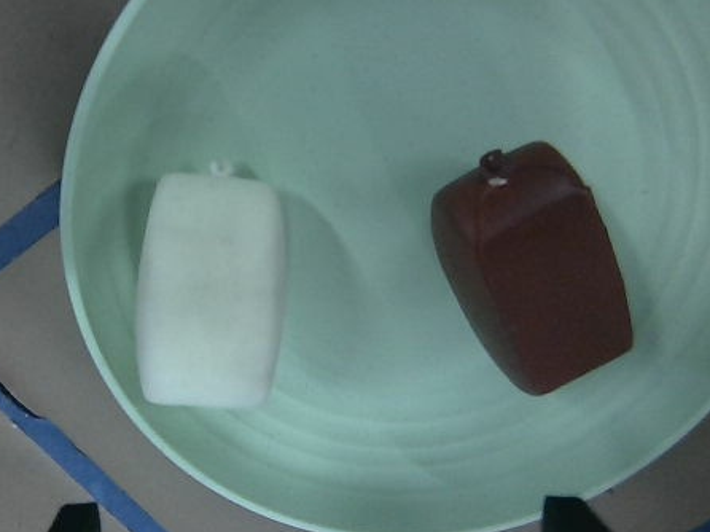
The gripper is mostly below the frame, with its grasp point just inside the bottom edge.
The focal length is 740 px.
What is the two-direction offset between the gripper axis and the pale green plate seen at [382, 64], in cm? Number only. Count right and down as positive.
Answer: (2.0, -10.4)
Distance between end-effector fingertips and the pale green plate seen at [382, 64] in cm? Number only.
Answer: 11.8
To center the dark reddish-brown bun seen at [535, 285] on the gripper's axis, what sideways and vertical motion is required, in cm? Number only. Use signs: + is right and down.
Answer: (5.4, -4.8)
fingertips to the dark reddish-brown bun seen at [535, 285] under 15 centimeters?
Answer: yep
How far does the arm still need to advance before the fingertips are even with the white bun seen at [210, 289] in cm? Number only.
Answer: 2.4
